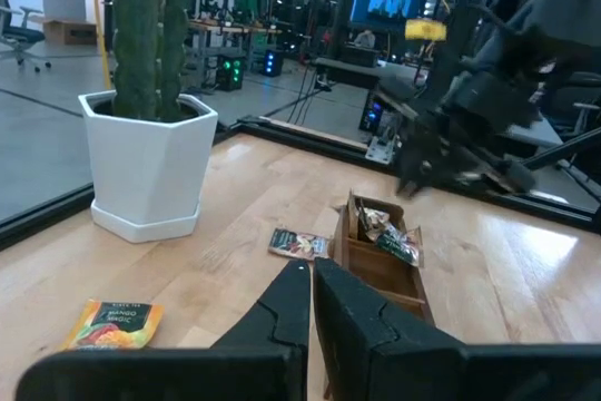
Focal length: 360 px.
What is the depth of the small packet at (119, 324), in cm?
28.0
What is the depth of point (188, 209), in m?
0.410
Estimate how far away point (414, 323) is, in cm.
6.5
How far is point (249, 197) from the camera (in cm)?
53.6
